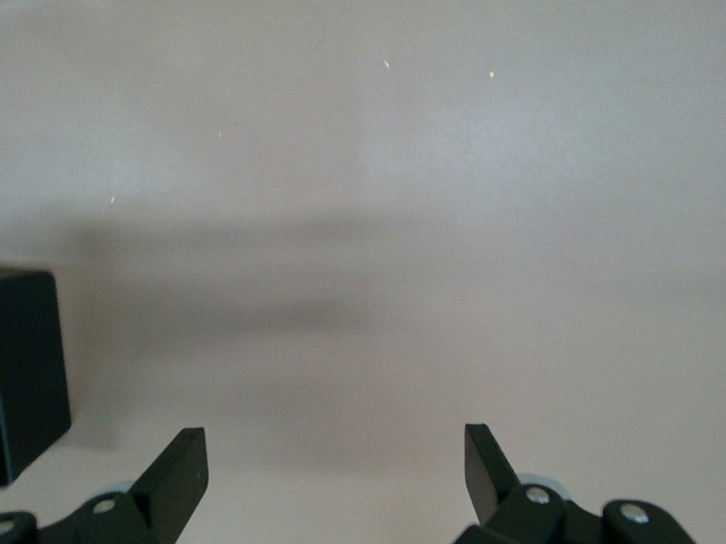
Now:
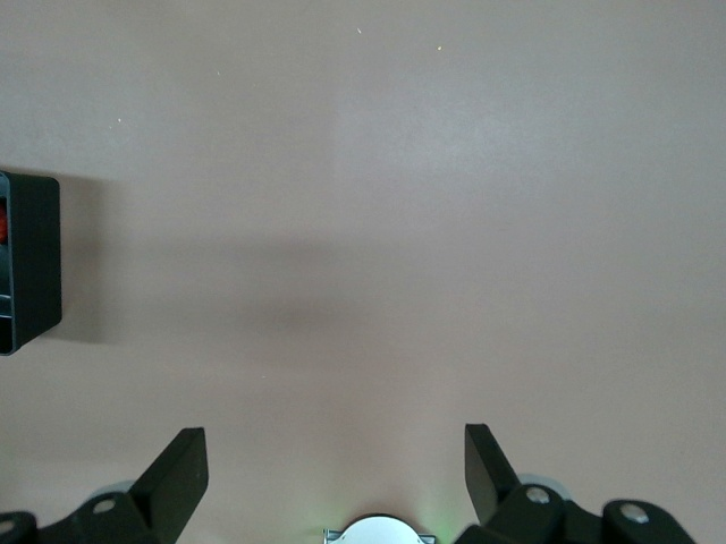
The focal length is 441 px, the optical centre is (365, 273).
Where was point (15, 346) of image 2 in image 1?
[11, 477]
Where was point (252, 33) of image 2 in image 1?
[253, 81]
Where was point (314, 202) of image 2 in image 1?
[345, 277]
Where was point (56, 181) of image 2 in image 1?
[50, 276]
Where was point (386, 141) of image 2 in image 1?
[428, 197]
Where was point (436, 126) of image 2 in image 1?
[491, 173]
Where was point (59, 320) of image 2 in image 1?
[68, 427]
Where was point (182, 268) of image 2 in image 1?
[196, 361]
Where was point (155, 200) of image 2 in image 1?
[160, 286]
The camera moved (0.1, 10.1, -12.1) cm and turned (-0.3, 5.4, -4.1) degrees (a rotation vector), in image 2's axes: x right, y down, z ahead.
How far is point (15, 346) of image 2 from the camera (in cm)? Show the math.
Same point in image 1: (11, 477)
Lens distortion: small
With the camera's turn undone = (11, 477) rotated by (0.3, -5.4, 4.1) degrees = (-78, 463)
Parallax in y = 463 - 346 = 117 px
Pixels from centre = 463 - 273 = 190 px
Depth = (focal length · move down - pixels from centre · move ahead) / parallax = (441 · 10.1 - 190 · (-12.1)) / 117 = (4454.1 - (-2299)) / 117 = 6753.1 / 117 = 57.7 cm
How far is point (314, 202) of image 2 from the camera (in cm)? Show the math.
Same point in image 1: (345, 277)
Lens distortion: small
With the camera's turn undone = (345, 277) rotated by (0.3, -5.4, 4.1) degrees = (303, 272)
Parallax in y = 272 - 202 = 70 px
Pixels from centre = 272 - 273 = -1 px
Depth = (focal length · move down - pixels from centre · move ahead) / parallax = (441 · 10.1 - (-1) · (-12.1)) / 70 = (4454.1 - 12.1) / 70 = 4442 / 70 = 63.5 cm
